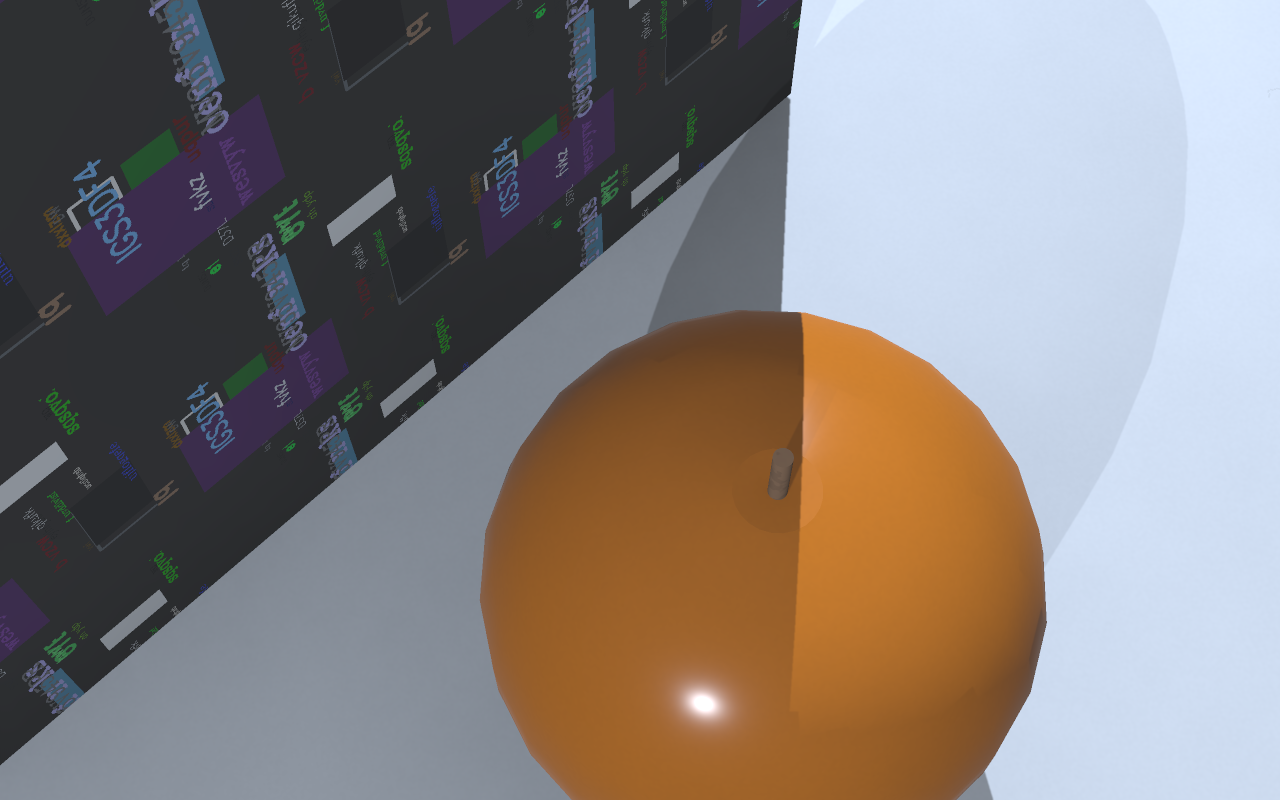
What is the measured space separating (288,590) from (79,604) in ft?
0.126

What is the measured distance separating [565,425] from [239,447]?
0.184ft

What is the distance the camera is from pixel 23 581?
255 millimetres

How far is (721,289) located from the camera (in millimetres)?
325

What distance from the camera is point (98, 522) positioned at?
26.0 centimetres

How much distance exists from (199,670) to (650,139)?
111 millimetres

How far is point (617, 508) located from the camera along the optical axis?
0.235m

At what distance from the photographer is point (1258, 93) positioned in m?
0.341

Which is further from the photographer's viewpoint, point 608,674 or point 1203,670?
point 1203,670

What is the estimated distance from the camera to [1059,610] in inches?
11.81

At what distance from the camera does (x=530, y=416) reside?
314mm

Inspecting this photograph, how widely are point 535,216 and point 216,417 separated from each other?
0.204ft

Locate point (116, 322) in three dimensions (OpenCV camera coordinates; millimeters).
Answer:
(-63, -9, 229)

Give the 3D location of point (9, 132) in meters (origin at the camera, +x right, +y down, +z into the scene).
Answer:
(-0.064, -0.027, 0.191)

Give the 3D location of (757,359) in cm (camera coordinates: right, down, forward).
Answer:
(1.5, -0.5, 24.3)

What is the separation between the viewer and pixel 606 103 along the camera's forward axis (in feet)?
0.943

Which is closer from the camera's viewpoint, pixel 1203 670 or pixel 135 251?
pixel 135 251

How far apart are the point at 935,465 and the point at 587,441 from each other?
44mm

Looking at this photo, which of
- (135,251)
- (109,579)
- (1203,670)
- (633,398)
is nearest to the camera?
(135,251)

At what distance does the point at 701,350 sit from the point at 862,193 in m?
0.097

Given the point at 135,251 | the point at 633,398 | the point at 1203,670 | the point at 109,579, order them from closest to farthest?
1. the point at 135,251
2. the point at 633,398
3. the point at 109,579
4. the point at 1203,670

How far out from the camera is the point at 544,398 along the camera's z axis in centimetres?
31.6

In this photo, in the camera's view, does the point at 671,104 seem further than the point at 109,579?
Yes
